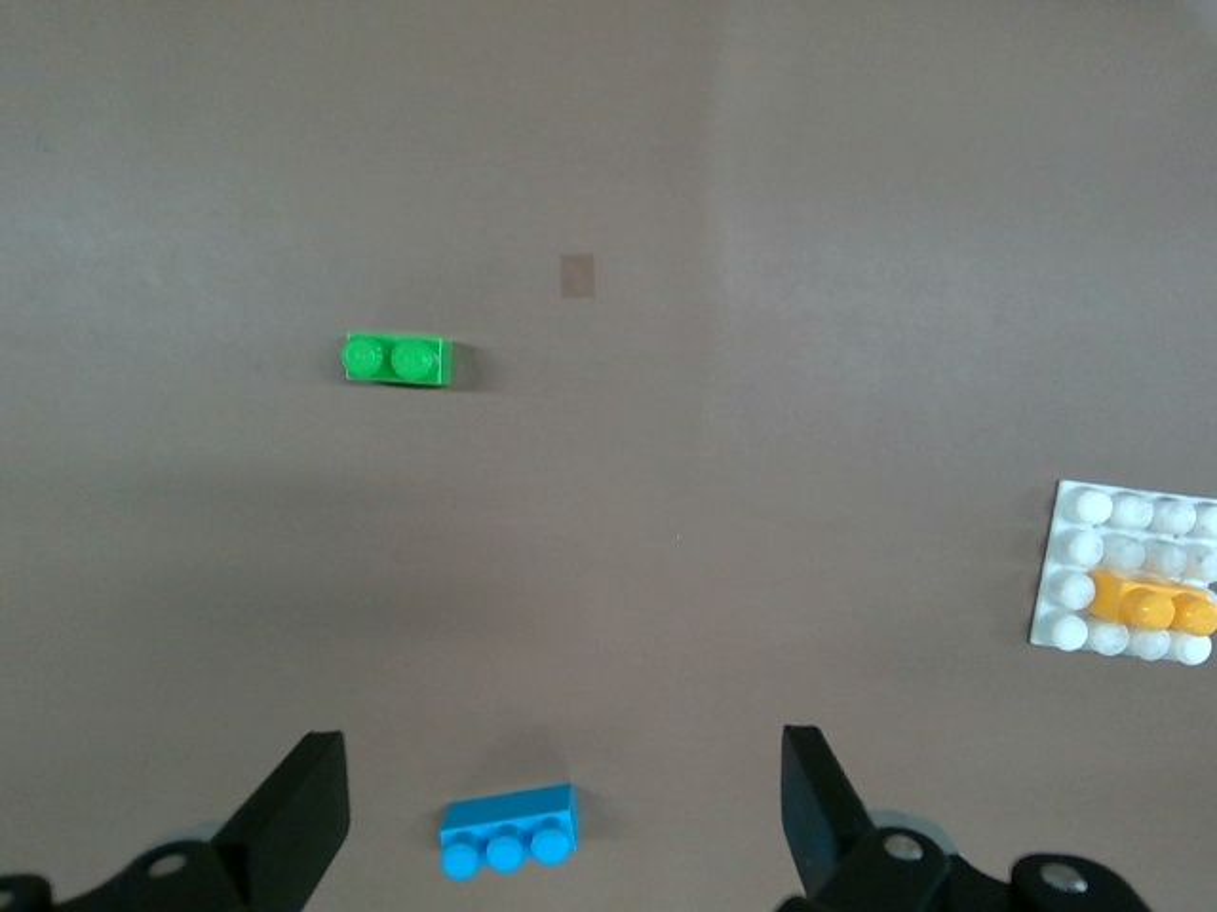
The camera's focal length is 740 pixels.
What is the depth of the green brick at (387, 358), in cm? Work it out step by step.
True size ~ 6.9 cm
Edges: (342, 355), (450, 363)
Apparent size = sqrt((450 - 342)**2 + (363 - 355)**2) = 108 px
Distance = focal length * true size / apparent size = 740 * 6.9 / 108 = 47.3 cm
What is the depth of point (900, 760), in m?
0.569
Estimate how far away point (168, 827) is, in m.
0.558
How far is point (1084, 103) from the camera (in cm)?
51.7
